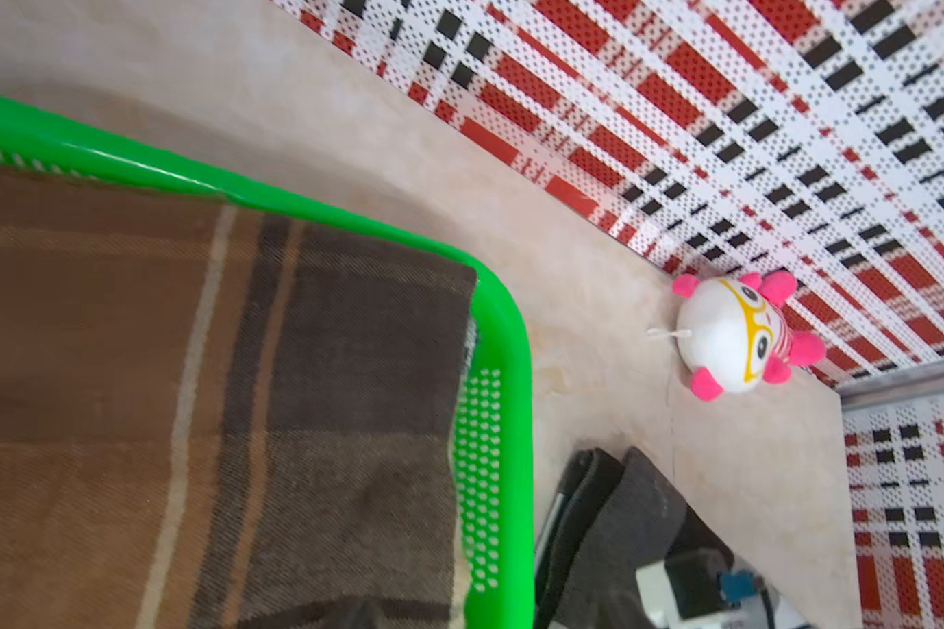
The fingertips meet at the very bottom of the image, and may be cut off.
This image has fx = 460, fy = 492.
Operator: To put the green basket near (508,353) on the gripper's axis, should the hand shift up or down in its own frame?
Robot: Down
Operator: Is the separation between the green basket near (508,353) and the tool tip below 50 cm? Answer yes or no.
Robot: Yes
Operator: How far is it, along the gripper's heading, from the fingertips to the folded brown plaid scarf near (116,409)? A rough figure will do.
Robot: 4 in
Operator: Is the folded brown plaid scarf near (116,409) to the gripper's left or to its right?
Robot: Left
